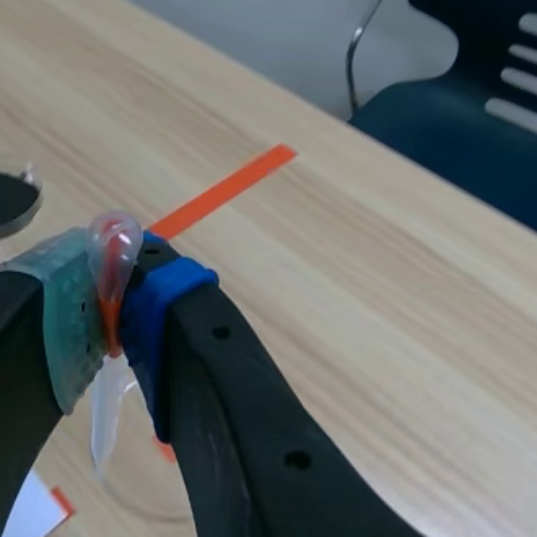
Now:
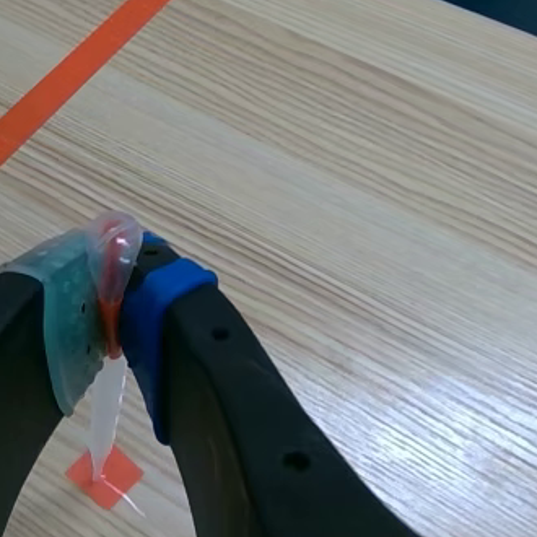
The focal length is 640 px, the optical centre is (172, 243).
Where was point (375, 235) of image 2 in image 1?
[379, 344]
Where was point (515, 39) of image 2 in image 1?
[520, 234]
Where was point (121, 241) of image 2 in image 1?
moved
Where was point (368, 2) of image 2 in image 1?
[418, 190]
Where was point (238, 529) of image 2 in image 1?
on the gripper
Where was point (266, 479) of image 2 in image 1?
on the gripper
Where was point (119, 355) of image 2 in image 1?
on the gripper
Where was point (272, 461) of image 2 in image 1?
on the gripper
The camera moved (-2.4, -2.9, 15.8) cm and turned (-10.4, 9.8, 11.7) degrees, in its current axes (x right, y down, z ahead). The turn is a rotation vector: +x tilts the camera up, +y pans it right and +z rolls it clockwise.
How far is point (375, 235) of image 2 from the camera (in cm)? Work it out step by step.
Match in image 1: (379, 344)
Lens distortion: small
Corrected for the turn = (379, 344) rotated by (10.4, -9.8, -11.7) degrees = (267, 195)
Shift in x = 267 - 375 = -108 px
Pixels from centre = 267 - 172 = 95 px
Depth = (focal length × move right - pixels from centre × move ahead) / shift = (640 × (-2.4) - 95 × 15.8) / (-108) = (-1536 - 1501) / (-108) = -3037 / (-108) = 28.1 cm
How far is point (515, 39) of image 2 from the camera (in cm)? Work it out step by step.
Match in image 1: (520, 234)
Lens distortion: small
Corrected for the turn = (520, 234) rotated by (10.4, -9.8, -11.7) degrees = (377, 65)
Shift in x = 377 - 515 = -138 px
Pixels from centre = 377 - 172 = 205 px
Depth = (focal length × move right - pixels from centre × move ahead) / shift = (640 × (-2.4) - 205 × 15.8) / (-138) = (-1536 - 3239) / (-138) = -4775 / (-138) = 34.6 cm
